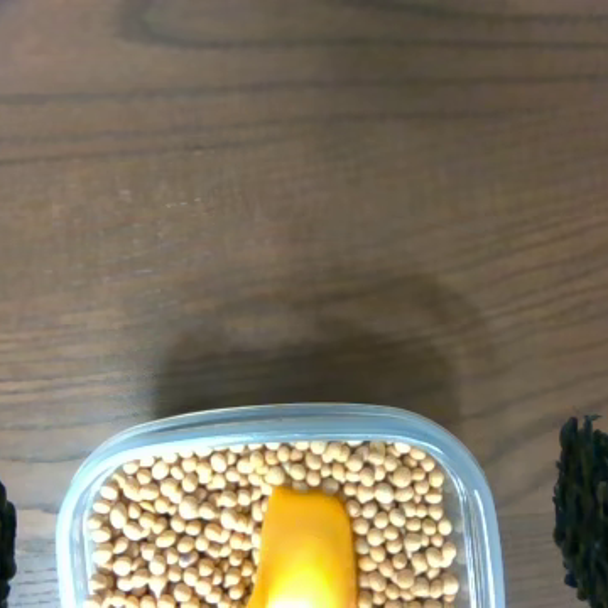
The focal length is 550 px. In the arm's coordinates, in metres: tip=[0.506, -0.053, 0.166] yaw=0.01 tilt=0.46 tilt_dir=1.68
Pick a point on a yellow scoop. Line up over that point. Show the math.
Yellow scoop: pixel (308, 554)
Spot straight below the gripper: (278, 404)
Gap right in the picture ≈ 0.010 m
Gap up in the picture ≈ -0.050 m
Picture right, in the arm's axes = (cos(yaw), sin(yaw)) = (cos(0.01), sin(0.01)) = (1.000, 0.010)
Picture up, in the arm's axes = (-sin(yaw), cos(yaw)) = (-0.010, 1.000)
Move = gap right × picture right + gap up × picture up = 0.010 × (1.000, 0.010) + (-0.050) × (-0.010, 1.000) = (0.011, -0.050) m
New position = tip + move = (0.506, -0.053) + (0.011, -0.050) = (0.517, -0.103) m
Length of the move = √(0.011² + (-0.050)²) = 0.051 m
Lined up already (within 0.02 m)? 0.051 ≥ 0.02, so no
